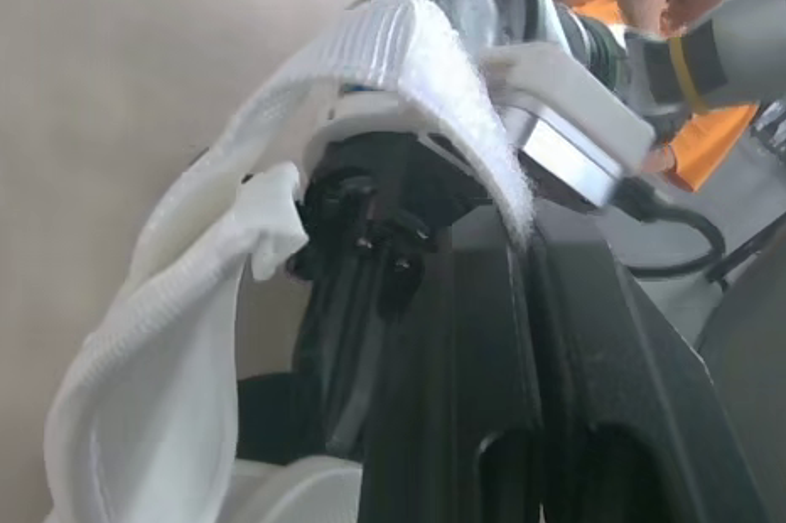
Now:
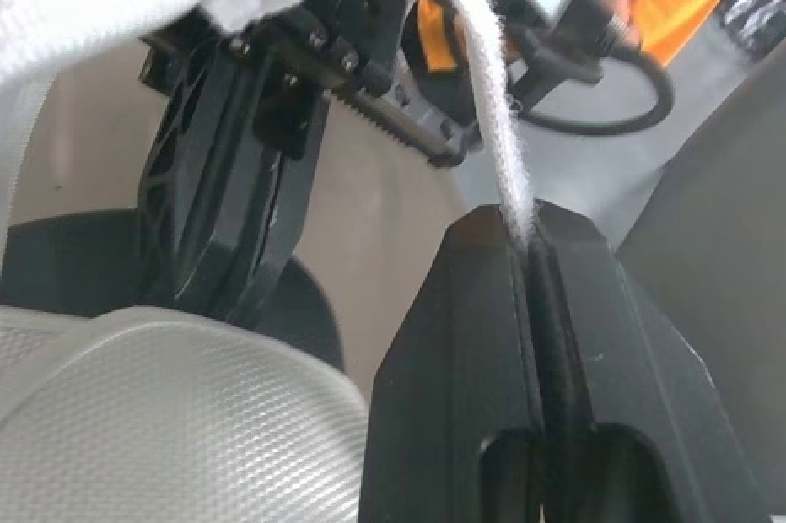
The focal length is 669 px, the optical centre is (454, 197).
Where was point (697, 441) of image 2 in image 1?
on the gripper
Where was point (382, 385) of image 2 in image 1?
on the gripper
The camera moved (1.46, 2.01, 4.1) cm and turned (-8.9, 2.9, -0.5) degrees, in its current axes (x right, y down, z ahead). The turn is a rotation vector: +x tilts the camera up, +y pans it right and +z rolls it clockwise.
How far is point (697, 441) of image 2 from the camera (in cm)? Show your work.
In image 1: it moves with the camera, so can't triangulate
Depth ≈ 5.8 cm
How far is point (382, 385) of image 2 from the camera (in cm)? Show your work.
In image 1: it moves with the camera, so can't triangulate
Depth ≈ 6.3 cm
